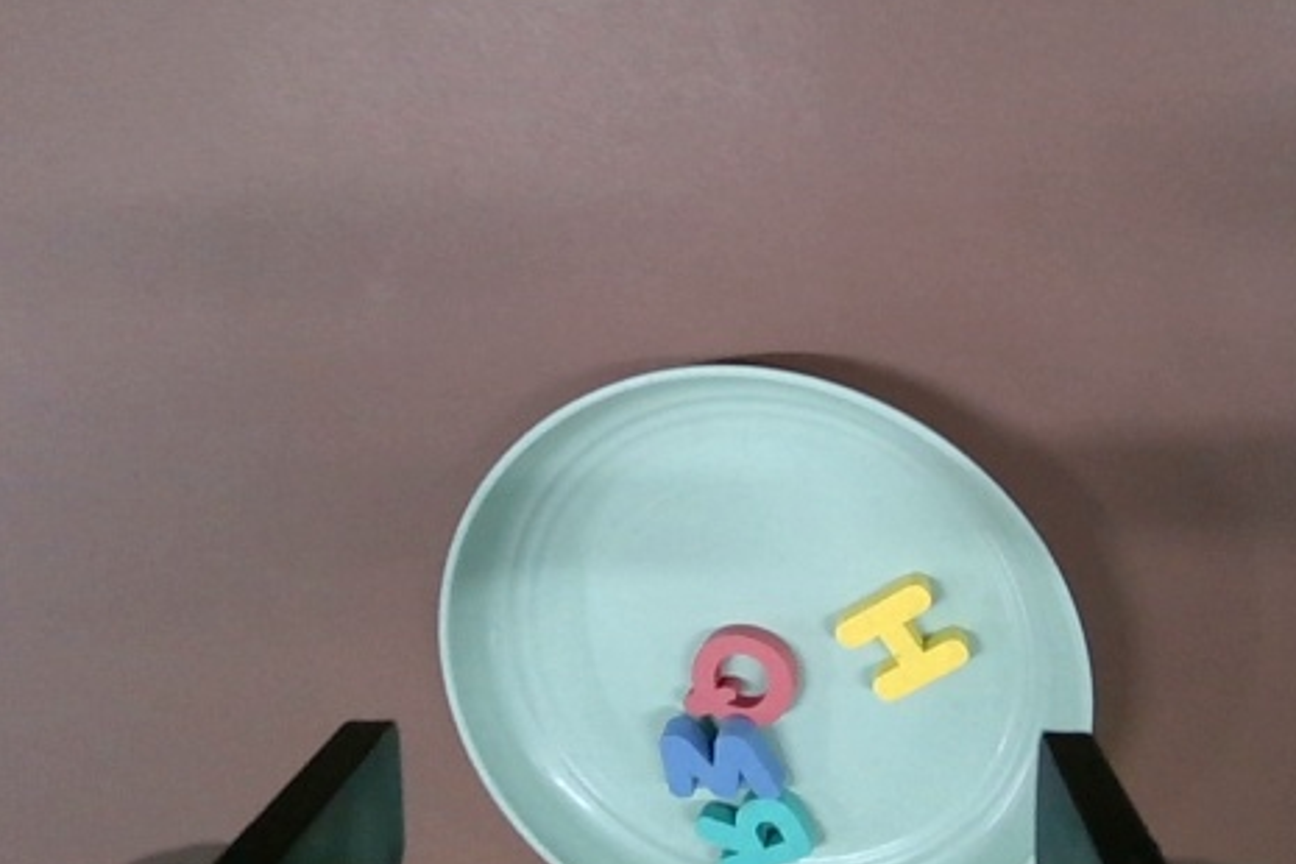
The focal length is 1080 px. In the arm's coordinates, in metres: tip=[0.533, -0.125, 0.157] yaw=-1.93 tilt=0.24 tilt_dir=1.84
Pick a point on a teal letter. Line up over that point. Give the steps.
Teal letter: at (762, 831)
Where the gripper would land: (861, 464)
Offset right in the image ≈ -0.033 m
Offset up in the image ≈ -0.129 m
Image right, in the arm's axes = (cos(yaw), sin(yaw)) = (cos(-1.93), sin(-1.93)) = (-0.352, -0.936)
Image up, in the arm's axes = (-sin(yaw), cos(yaw)) = (0.936, -0.352)
Move = offset right · image right + offset up · image up = -0.033 · (-0.352, -0.936) + (-0.129) · (0.936, -0.352) = (-0.109, 0.076) m
Goal = tip + move = (0.533, -0.125) + (-0.109, 0.076) = (0.424, -0.049) m
Length of the move = √((-0.109)² + 0.076²) = 0.133 m
Lined up before moving (within 0.02 m)? 0.133 ≥ 0.02, so no
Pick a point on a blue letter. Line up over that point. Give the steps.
Blue letter: at (714, 756)
Where the gripper would land: (861, 464)
Offset right in the image ≈ -0.045 m
Offset up in the image ≈ -0.096 m
Image right, in the arm's axes = (cos(yaw), sin(yaw)) = (cos(-1.93), sin(-1.93)) = (-0.352, -0.936)
Image up, in the arm's axes = (-sin(yaw), cos(yaw)) = (0.936, -0.352)
Move = offset right · image right + offset up · image up = -0.045 · (-0.352, -0.936) + (-0.096) · (0.936, -0.352) = (-0.074, 0.076) m
Goal = tip + move = (0.533, -0.125) + (-0.074, 0.076) = (0.459, -0.049) m
Length of the move = √((-0.074)² + 0.076²) = 0.106 m
Lined up before moving (within 0.02 m)? 0.106 ≥ 0.02, so no
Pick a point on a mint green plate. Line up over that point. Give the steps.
Mint green plate: at (536, 617)
Where the gripper would land: (861, 464)
Offset right in the image ≈ -0.107 m
Offset up in the image ≈ -0.058 m
Image right, in the arm's axes = (cos(yaw), sin(yaw)) = (cos(-1.93), sin(-1.93)) = (-0.352, -0.936)
Image up, in the arm's axes = (-sin(yaw), cos(yaw)) = (0.936, -0.352)
Move = offset right · image right + offset up · image up = -0.107 · (-0.352, -0.936) + (-0.058) · (0.936, -0.352) = (-0.017, 0.121) m
Goal = tip + move = (0.533, -0.125) + (-0.017, 0.121) = (0.516, -0.004) m
Length of the move = √((-0.017)² + 0.121²) = 0.122 m
Lined up before moving (within 0.02 m)? 0.122 ≥ 0.02, so no
